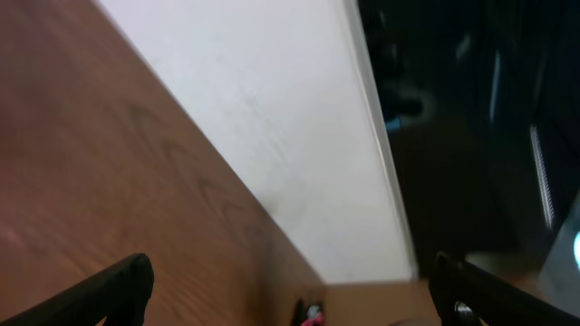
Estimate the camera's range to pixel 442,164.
1580 mm
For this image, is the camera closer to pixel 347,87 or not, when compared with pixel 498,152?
yes
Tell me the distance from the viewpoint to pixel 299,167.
720 mm
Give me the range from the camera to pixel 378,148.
657 mm
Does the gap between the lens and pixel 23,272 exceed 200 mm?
yes
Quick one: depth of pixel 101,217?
405 mm
